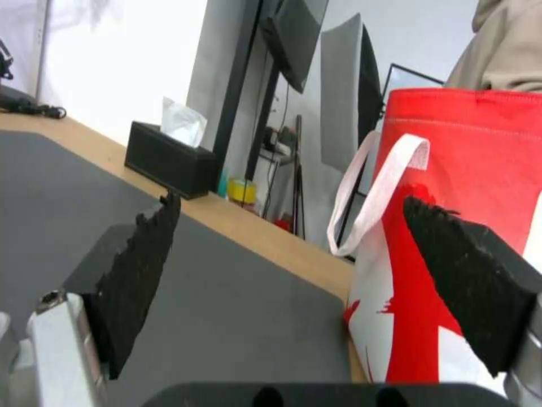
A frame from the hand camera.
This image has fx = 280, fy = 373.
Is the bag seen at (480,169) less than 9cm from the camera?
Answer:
No
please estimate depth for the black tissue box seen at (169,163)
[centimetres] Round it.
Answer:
Roughly 71cm from the viewpoint.
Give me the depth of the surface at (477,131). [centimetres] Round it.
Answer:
Depth: 22cm.
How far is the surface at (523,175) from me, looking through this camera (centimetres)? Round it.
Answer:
I'd say 21cm.
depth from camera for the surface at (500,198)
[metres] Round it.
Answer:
It's about 0.22m away.
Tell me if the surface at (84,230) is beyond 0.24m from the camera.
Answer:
Yes
